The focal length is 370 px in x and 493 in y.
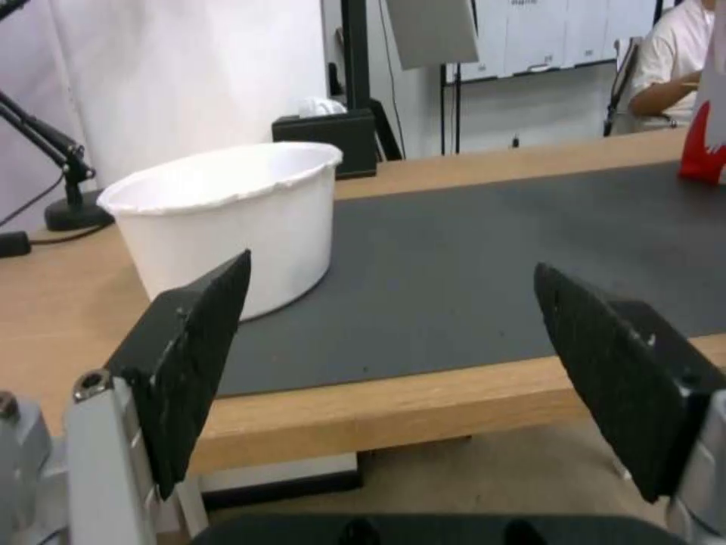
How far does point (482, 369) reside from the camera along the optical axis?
258 millimetres

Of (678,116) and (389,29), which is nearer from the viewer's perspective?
(678,116)

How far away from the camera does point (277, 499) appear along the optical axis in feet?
3.780

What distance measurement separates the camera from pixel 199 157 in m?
0.453

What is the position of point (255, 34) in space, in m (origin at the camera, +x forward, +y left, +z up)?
(0.760, 0.222, 0.374)

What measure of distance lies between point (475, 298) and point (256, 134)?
64.2 centimetres

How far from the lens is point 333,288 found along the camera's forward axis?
365 millimetres

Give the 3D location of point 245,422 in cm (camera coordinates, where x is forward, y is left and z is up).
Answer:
(24.6, 7.8, -7.5)

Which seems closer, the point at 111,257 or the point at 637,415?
the point at 637,415

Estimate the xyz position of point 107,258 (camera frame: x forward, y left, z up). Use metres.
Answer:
(0.495, 0.346, 0.016)

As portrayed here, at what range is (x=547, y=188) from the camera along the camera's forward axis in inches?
21.87

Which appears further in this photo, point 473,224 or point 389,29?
point 389,29

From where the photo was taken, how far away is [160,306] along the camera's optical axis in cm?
9.5

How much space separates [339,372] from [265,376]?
0.181ft

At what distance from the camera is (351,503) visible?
113.1 cm

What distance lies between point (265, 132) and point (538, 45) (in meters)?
2.721

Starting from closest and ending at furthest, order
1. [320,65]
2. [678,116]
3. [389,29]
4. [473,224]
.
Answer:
[473,224] < [320,65] < [678,116] < [389,29]

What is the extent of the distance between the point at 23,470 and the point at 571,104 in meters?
3.652

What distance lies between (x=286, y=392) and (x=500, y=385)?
0.484ft

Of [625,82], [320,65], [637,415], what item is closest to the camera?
[637,415]

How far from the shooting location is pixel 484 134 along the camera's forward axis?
306.0 cm

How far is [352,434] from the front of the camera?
0.245 metres

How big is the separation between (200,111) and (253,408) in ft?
2.267
